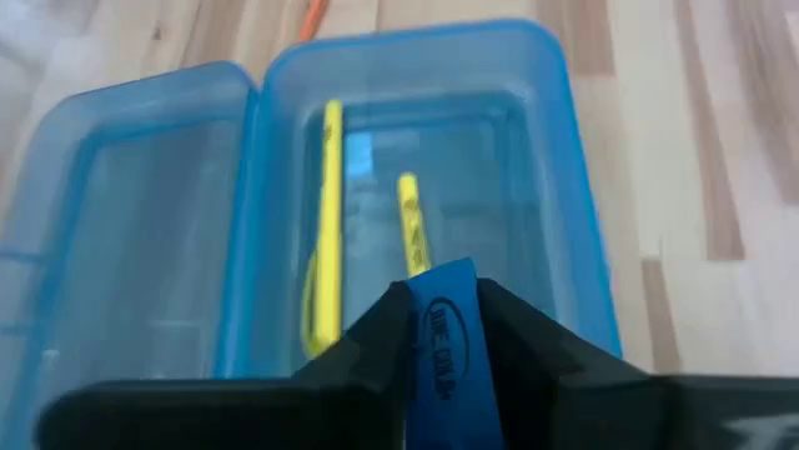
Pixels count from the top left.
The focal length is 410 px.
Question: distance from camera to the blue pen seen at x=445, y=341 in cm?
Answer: approximately 8 centimeters

